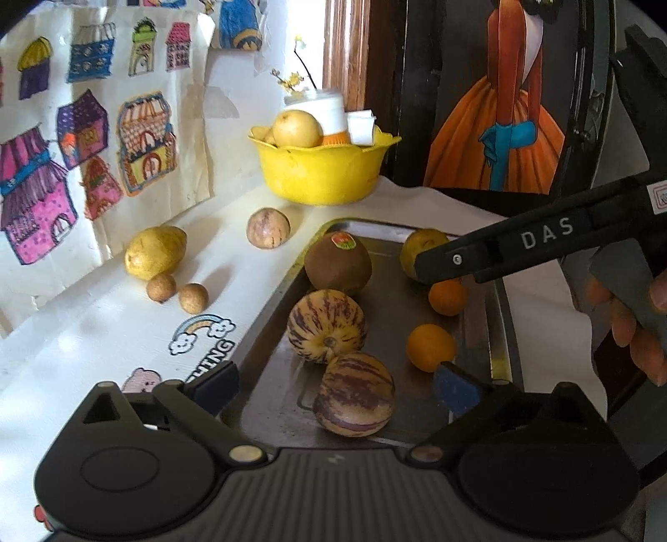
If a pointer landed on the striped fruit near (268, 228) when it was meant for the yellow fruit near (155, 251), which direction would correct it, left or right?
Left.
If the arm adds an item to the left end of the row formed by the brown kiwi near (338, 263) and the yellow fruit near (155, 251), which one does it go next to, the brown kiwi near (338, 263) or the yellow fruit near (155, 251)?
The yellow fruit.
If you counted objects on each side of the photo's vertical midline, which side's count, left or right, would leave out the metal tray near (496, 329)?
Left.
